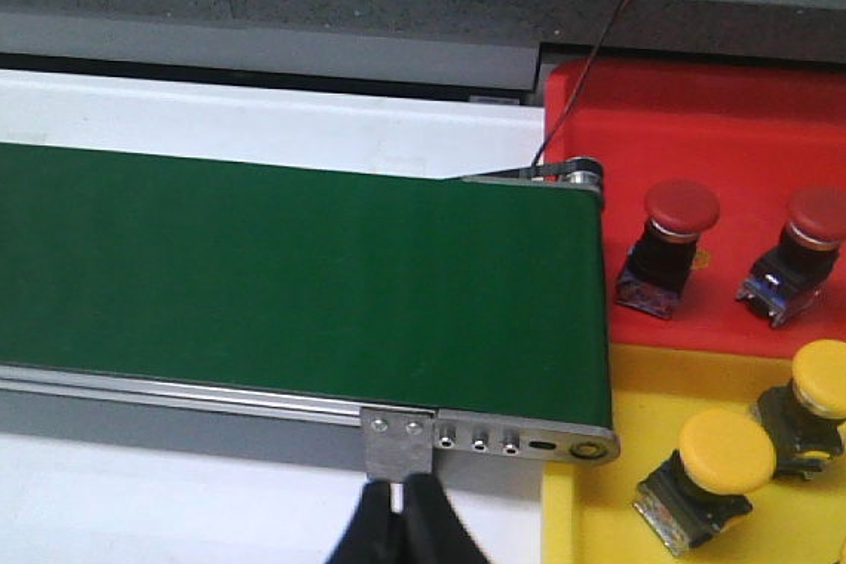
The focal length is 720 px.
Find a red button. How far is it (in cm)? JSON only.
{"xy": [681, 205], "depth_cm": 37.8}
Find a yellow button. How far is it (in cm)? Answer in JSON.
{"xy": [728, 450], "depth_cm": 29.5}
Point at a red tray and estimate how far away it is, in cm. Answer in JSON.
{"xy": [760, 134], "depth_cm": 52.4}
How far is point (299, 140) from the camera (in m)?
0.538
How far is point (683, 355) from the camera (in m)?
0.382
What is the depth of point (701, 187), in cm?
38.5
